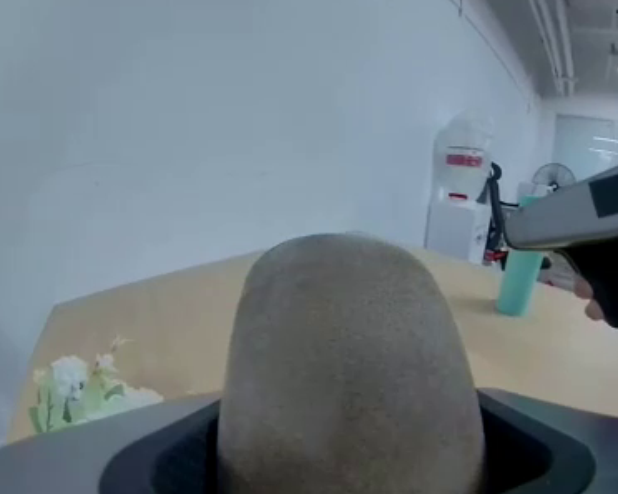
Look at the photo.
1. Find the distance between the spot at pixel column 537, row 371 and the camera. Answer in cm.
around 25.3 centimeters
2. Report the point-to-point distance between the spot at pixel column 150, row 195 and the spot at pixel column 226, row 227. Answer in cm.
around 24.4 centimeters
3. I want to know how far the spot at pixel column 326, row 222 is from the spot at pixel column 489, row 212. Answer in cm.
around 124.8 centimeters
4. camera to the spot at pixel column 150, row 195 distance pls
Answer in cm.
around 66.8 centimeters
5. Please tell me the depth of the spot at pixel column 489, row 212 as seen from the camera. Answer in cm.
around 147.8 centimeters
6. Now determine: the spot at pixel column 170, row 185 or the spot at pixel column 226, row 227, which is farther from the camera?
the spot at pixel column 226, row 227
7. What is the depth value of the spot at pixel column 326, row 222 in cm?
around 105.3 centimeters
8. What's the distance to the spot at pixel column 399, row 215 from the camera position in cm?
around 135.5 centimeters
